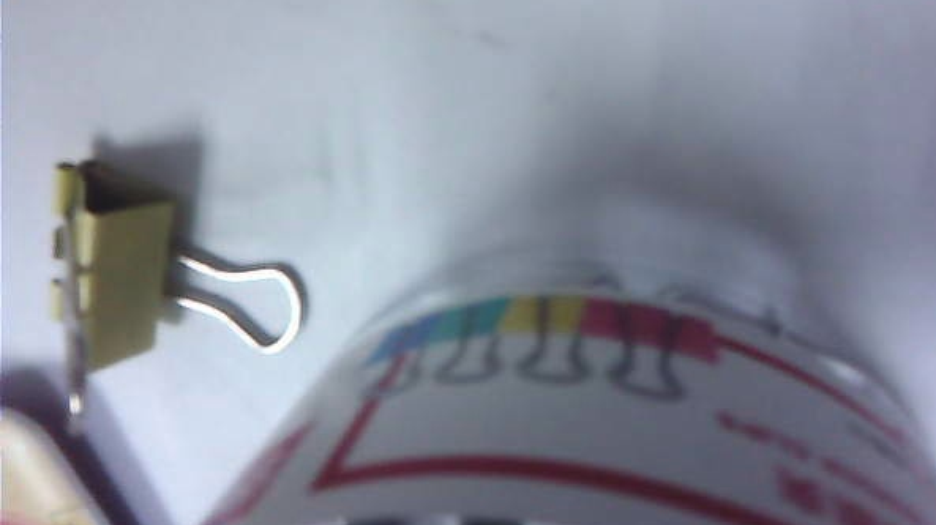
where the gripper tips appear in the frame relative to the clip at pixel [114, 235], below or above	Below.
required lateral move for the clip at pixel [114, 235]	Left.
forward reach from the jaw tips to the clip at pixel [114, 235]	1.3 cm.
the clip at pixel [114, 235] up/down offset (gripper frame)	2.8 cm up.
